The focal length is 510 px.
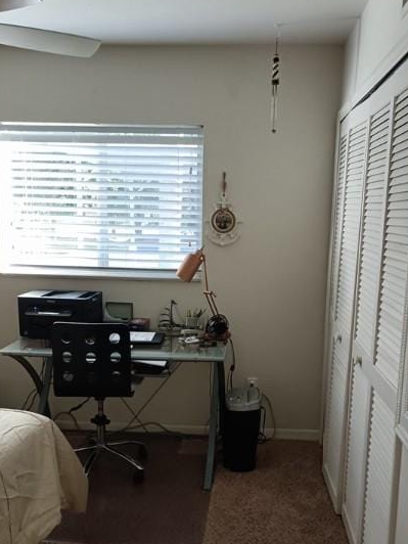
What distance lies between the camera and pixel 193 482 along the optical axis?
2909 millimetres

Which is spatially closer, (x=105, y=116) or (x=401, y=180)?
(x=401, y=180)

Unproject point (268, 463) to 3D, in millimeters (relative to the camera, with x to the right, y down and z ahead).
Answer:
(406, 1210, 3127)

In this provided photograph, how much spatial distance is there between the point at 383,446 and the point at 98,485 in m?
1.76

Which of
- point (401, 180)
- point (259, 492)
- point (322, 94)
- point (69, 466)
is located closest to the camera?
point (401, 180)

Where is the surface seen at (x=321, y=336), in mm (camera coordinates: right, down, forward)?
(800, 443, 3422)

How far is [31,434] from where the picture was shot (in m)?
2.01

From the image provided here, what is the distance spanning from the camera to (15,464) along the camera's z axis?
1.83m

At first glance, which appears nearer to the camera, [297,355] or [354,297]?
[354,297]

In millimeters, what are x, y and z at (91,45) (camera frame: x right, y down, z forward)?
(-445, -896, 2139)

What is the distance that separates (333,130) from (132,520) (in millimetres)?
2586

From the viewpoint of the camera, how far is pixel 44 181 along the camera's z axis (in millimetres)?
3617

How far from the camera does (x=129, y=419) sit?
3.61m

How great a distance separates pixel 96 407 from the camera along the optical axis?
3627mm

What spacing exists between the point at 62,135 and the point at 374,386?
266 centimetres

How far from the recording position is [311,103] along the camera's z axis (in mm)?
3296

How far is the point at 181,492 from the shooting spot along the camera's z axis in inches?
110

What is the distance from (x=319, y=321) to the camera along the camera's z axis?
3.41 metres

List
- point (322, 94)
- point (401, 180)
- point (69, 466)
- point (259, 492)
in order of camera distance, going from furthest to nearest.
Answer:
1. point (322, 94)
2. point (259, 492)
3. point (69, 466)
4. point (401, 180)

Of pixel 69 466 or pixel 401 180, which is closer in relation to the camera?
pixel 401 180

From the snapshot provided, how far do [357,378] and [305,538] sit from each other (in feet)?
2.69

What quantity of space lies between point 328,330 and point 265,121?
1.40m

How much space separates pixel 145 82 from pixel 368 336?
88.1 inches
